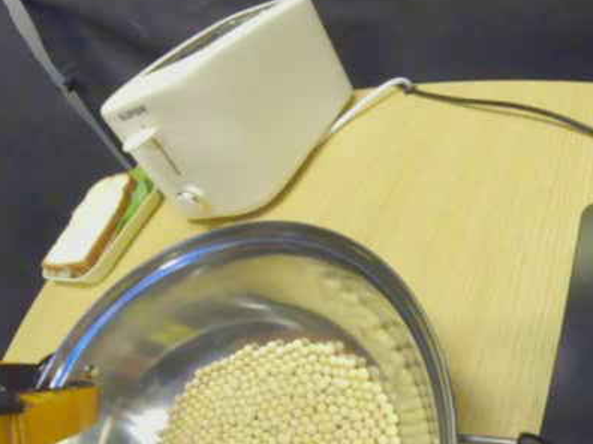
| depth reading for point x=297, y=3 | 42 cm |
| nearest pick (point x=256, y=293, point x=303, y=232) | point x=303, y=232 |
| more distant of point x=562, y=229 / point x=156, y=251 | point x=156, y=251 |
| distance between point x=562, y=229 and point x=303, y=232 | 17 cm |
